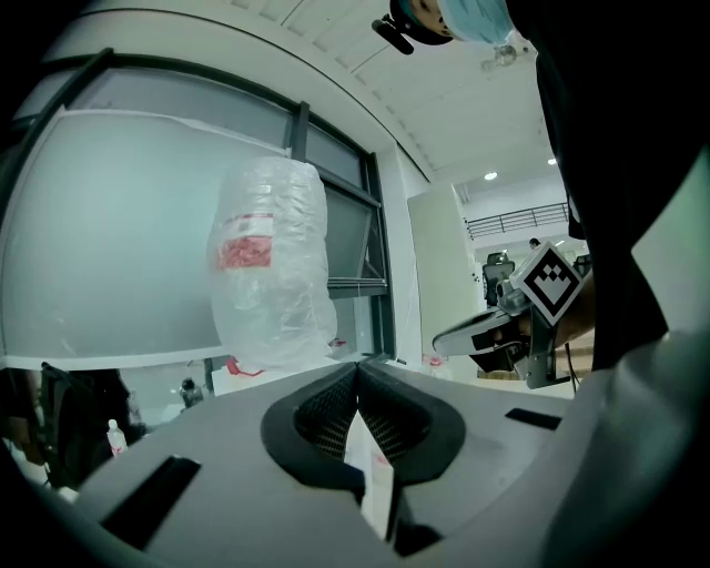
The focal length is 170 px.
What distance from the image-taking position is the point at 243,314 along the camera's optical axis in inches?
9.15

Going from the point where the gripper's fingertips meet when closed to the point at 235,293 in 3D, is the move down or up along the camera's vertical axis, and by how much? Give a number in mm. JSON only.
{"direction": "up", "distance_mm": 35}

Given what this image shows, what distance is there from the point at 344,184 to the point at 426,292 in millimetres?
1133

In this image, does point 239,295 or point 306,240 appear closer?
point 239,295

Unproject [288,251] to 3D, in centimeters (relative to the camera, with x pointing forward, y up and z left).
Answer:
(29.5, 5.8, 12.4)

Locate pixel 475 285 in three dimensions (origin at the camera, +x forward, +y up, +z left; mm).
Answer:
(1148, -26, -934)

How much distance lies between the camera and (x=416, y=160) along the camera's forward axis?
2006 millimetres

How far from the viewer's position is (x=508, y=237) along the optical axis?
495.1 centimetres

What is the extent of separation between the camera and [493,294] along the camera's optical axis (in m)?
2.345

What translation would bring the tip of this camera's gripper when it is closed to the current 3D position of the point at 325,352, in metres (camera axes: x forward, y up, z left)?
(0.223, -0.094, 0.072)

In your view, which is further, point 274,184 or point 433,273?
point 433,273

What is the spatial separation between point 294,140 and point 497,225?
7.400 m

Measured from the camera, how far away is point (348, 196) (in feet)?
4.564

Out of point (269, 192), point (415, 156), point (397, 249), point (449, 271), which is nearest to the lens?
point (269, 192)

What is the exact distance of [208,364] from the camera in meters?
0.633

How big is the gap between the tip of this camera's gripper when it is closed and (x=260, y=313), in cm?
20.8

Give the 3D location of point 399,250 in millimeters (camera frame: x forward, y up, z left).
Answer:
(1534, 305, -415)

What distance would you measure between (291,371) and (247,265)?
23.4cm

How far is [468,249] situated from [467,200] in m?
6.342

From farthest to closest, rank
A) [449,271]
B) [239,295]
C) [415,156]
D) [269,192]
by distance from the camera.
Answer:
[415,156] > [449,271] > [269,192] > [239,295]

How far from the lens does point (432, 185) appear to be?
251.9cm

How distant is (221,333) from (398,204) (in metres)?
1.687

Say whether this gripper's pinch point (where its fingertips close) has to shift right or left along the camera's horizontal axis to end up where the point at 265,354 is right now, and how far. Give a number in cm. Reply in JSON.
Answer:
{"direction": "left", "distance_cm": 15.7}

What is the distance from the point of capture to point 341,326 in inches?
70.64

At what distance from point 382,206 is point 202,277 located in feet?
5.353

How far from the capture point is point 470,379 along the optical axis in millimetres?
1104

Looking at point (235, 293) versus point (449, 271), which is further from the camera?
point (449, 271)
